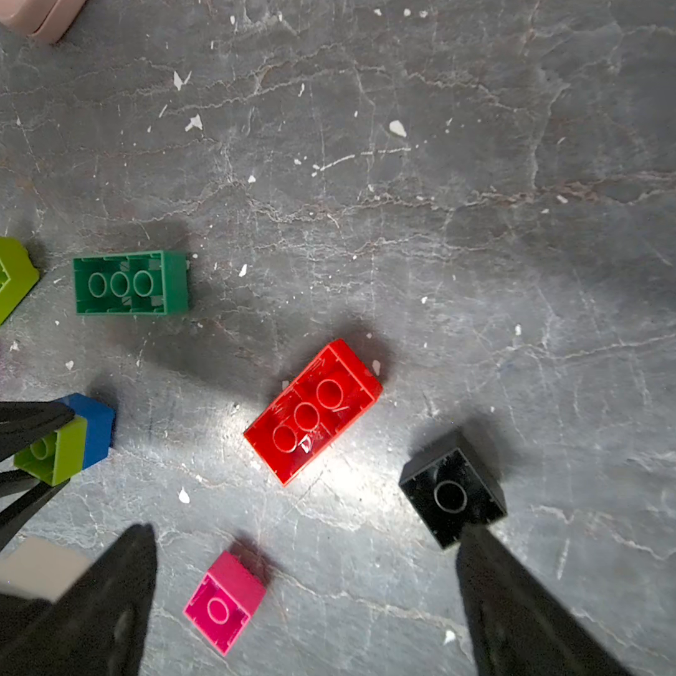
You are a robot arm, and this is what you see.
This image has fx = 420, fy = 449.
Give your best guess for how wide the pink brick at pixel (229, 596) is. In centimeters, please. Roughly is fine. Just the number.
3
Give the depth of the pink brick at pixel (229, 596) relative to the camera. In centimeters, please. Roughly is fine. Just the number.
22
